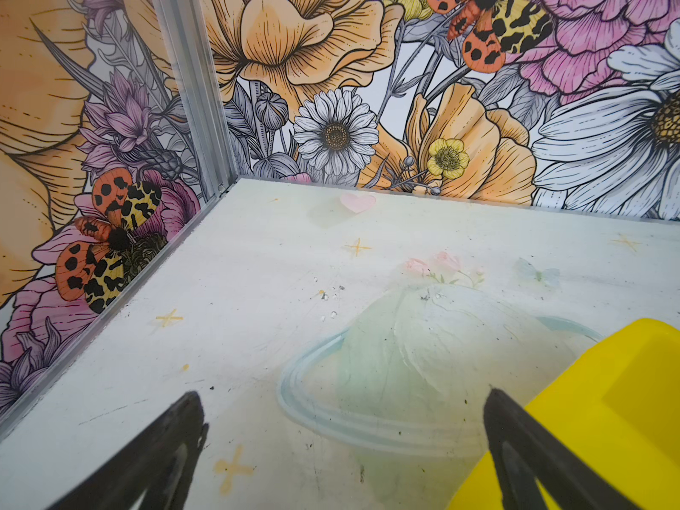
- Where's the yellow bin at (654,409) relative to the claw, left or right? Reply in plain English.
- Right, I think.
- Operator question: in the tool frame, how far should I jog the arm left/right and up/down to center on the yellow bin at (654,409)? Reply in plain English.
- The gripper should go 19.9 cm right and 8.2 cm down.
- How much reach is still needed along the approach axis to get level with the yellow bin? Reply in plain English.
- Around 5.6 cm to go.
